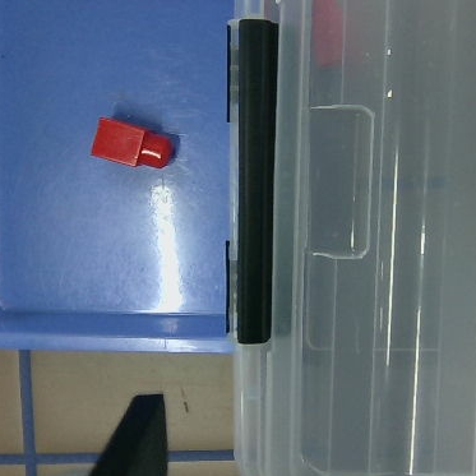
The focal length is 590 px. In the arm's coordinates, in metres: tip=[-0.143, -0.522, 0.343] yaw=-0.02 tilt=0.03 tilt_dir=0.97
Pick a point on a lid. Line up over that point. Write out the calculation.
Lid: at (73, 27)
Spot straight below the gripper: (313, 220)
Gap right in the image ≈ -0.197 m
Gap up in the image ≈ 0.161 m
Image right, in the arm's axes = (cos(yaw), sin(yaw)) = (cos(-0.02), sin(-0.02)) = (1.000, -0.020)
Image up, in the arm's axes = (-sin(yaw), cos(yaw)) = (0.020, 1.000)
Move = gap right × image right + gap up × image up = -0.197 × (1.000, -0.020) + 0.161 × (0.020, 1.000) = (-0.194, 0.165) m
New position = tip + move = (-0.143, -0.522) + (-0.194, 0.165) = (-0.337, -0.357) m
Distance to move = √((-0.194)² + 0.165²) = 0.255 m
Lined up before the move (within 0.02 m)? 0.255 ≥ 0.02, so no
